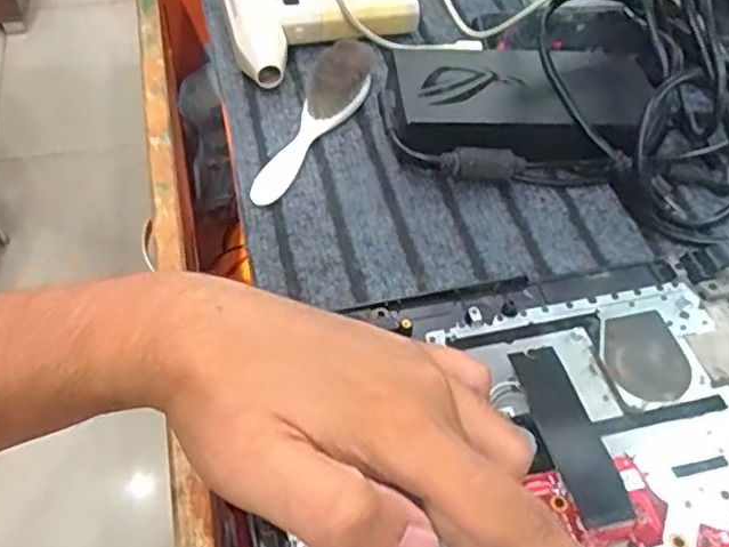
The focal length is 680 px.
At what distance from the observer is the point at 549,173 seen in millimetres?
442

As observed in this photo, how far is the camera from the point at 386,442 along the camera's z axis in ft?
0.64

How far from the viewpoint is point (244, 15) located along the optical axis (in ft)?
1.58

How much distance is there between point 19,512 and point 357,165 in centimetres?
91.1

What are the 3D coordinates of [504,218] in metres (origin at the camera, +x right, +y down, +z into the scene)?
(0.084, -0.033, 0.419)

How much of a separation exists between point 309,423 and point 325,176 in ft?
0.86

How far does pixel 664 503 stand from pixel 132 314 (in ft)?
0.77

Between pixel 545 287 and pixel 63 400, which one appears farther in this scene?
pixel 545 287

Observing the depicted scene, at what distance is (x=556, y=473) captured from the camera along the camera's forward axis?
30.7 centimetres

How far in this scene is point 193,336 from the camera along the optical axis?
0.701 feet

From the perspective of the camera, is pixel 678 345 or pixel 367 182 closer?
pixel 678 345

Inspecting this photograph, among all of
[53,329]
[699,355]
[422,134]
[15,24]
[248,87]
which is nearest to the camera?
[53,329]

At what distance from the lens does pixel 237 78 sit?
494 millimetres

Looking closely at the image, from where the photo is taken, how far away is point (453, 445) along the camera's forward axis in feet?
0.64

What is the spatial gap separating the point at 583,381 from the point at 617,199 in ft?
0.48

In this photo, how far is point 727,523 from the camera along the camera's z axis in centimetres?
30.0

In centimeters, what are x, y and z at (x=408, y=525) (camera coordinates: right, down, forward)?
(1.1, 6.5, 17.8)

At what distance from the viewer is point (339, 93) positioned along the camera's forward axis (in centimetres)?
44.9

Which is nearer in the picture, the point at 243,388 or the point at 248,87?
the point at 243,388

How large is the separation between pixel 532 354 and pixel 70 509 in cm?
95.9

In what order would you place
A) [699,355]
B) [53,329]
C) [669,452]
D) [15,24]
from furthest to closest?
1. [15,24]
2. [699,355]
3. [669,452]
4. [53,329]

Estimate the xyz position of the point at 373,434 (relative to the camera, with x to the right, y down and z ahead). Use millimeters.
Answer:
(2, 46, 196)

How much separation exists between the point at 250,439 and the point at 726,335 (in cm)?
27.8
